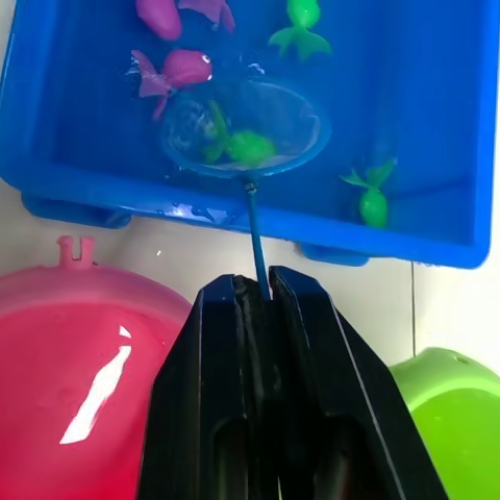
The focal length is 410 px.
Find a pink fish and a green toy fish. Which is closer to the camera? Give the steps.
Pink fish: at (185, 67), depth ≈ 19.5 cm
Green toy fish: at (316, 44), depth ≈ 23.1 cm
Comparison: 19.5 < 23.1
Closer to the camera: pink fish
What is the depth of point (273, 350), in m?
0.067
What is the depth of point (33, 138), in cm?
14.8
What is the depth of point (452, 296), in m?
0.285
